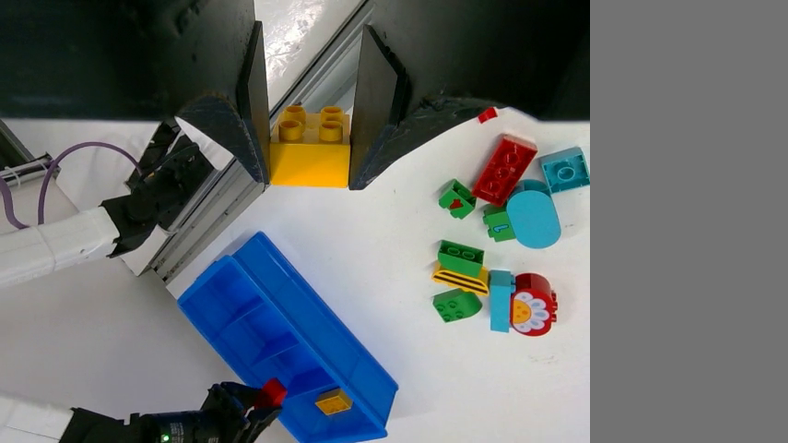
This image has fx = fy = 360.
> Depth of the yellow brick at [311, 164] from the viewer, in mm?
139 millimeters.
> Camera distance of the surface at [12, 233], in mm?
408 millimeters.
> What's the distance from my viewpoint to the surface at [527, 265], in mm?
395 millimeters.
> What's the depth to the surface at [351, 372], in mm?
526 millimeters.
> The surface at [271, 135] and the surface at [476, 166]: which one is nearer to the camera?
The surface at [271, 135].
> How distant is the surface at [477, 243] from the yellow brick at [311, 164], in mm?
343 millimeters.
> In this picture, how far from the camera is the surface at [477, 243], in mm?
411 millimeters.
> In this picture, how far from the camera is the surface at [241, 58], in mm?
65 millimeters.
